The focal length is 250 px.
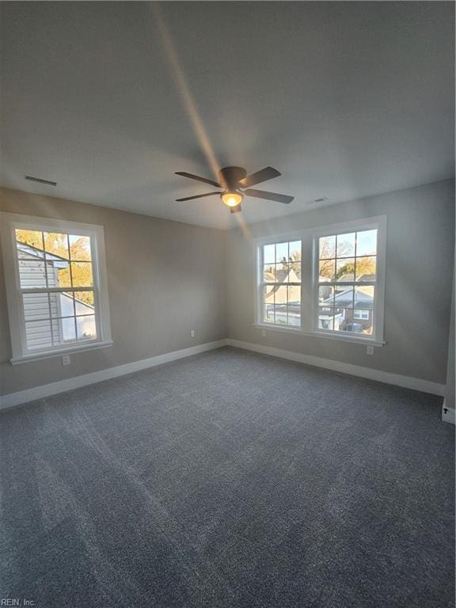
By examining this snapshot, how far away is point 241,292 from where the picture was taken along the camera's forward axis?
203 inches

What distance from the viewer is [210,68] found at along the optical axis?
1337 mm

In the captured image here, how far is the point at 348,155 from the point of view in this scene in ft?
7.47

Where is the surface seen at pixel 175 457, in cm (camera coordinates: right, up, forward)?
(-43, -126, 203)

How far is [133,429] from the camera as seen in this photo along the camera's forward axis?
244cm

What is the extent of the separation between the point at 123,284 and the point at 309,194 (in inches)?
118

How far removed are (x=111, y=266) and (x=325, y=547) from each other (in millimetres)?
3784

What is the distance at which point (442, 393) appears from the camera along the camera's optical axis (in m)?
2.96

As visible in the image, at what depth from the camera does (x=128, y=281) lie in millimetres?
3912

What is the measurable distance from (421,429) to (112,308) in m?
4.01

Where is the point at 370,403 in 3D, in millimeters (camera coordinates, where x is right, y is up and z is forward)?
(1626, -1130, 2820)

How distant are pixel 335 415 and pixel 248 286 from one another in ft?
9.61

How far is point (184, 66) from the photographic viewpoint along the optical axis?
1.32 metres

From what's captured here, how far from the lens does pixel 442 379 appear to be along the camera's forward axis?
9.71 feet

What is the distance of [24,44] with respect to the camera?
1.19 metres

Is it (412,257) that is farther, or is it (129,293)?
(129,293)

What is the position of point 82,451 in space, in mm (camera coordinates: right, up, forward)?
(-1250, -1270, 2133)

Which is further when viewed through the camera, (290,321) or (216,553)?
(290,321)

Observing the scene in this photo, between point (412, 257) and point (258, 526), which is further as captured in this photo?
point (412, 257)

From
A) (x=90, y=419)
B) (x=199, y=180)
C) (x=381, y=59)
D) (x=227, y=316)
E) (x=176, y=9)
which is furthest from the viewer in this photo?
(x=227, y=316)

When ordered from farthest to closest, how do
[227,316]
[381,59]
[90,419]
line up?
1. [227,316]
2. [90,419]
3. [381,59]

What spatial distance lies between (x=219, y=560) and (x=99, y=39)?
2.64 meters

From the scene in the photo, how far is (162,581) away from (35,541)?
802 mm
